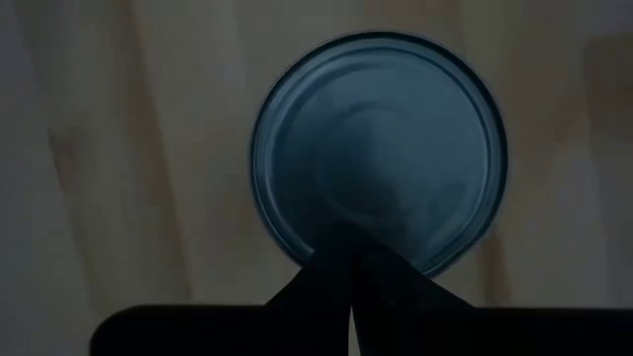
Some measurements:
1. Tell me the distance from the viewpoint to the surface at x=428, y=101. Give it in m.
~0.124 meters.
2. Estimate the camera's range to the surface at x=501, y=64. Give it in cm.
~12.8 centimeters.
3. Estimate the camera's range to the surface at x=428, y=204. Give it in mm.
~124 millimeters.
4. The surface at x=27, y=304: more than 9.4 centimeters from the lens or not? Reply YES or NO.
YES.
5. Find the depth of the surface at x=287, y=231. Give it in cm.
~12.8 centimeters.
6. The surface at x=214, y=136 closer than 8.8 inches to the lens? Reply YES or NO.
YES.
